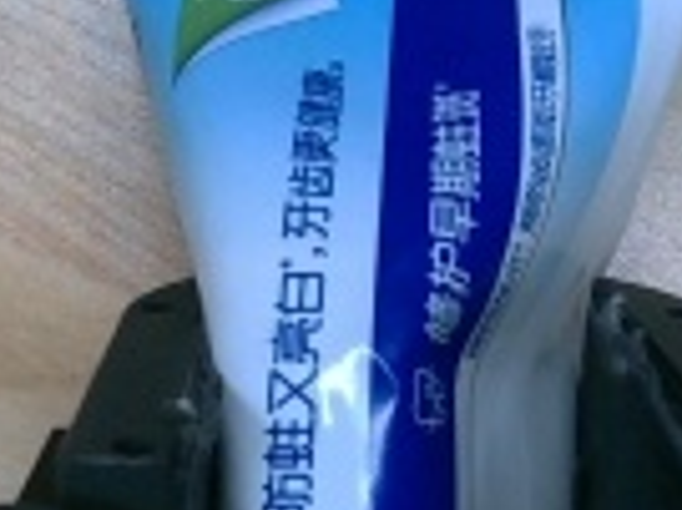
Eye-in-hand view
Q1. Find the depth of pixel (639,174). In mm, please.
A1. It's 91 mm away.

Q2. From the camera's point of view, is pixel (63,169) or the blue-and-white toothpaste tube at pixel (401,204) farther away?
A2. That's pixel (63,169).

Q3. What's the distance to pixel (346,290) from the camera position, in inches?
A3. 3.2 in or so.

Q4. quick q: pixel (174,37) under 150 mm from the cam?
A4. yes

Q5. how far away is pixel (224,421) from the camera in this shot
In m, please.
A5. 0.080 m from the camera.

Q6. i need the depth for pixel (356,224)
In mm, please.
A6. 82 mm from the camera.

